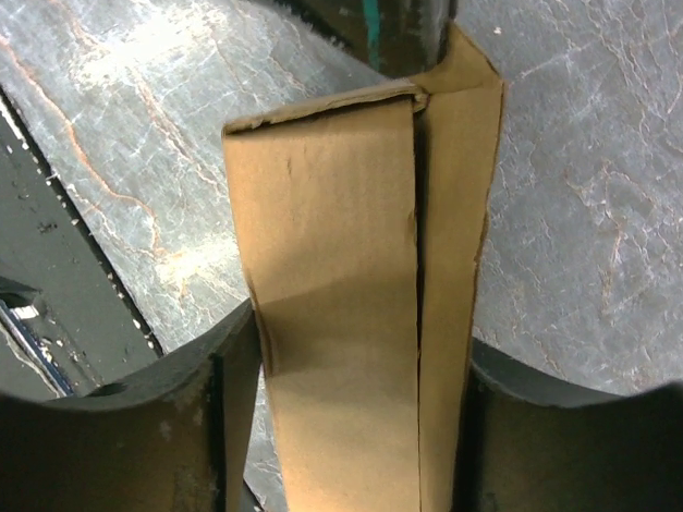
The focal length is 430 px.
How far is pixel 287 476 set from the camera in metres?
0.15

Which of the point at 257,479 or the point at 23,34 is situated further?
the point at 257,479

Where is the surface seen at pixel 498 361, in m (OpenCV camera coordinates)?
(0.033, 0.022, 0.090)

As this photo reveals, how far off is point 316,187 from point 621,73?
0.575 ft

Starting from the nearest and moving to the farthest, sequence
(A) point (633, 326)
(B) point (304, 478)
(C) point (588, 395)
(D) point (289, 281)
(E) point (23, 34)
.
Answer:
1. (C) point (588, 395)
2. (D) point (289, 281)
3. (B) point (304, 478)
4. (E) point (23, 34)
5. (A) point (633, 326)

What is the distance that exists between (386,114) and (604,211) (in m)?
0.17

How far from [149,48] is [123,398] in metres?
0.17

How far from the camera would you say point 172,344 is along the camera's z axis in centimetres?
23.9

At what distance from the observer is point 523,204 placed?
0.21 m

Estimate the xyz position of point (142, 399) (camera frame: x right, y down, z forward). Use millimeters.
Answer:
(-32, 23, 68)

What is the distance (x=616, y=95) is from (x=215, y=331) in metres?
0.21

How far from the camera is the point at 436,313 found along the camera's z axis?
0.345 ft

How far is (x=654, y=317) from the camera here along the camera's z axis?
9.37 inches

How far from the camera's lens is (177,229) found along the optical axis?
0.22 metres

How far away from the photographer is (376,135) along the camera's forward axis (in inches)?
3.86

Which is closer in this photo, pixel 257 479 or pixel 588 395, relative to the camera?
pixel 588 395

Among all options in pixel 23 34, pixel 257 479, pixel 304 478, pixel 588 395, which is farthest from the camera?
pixel 257 479

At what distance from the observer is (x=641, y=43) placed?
0.19 m

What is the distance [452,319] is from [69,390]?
24.3 cm

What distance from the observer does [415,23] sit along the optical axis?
0.06 metres

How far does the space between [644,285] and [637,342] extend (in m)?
0.04

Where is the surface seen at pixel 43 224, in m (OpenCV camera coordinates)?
(-0.151, -0.016, 0.213)

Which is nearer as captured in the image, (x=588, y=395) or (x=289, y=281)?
(x=588, y=395)
